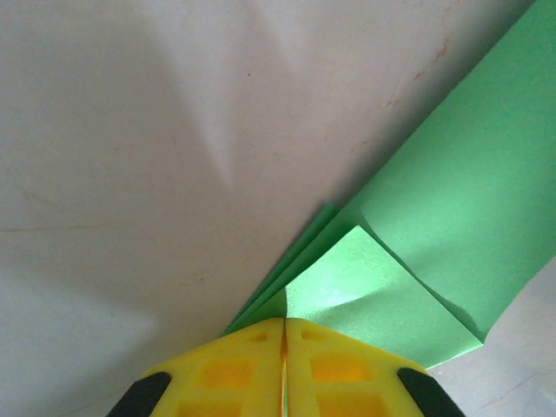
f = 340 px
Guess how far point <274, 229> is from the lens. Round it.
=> 8 centimetres
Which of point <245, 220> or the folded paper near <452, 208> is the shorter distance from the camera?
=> point <245, 220>
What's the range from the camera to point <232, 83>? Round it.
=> 7 centimetres
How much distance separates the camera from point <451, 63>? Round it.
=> 9 centimetres
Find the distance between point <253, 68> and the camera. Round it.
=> 7 centimetres
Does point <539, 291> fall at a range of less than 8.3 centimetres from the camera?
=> no
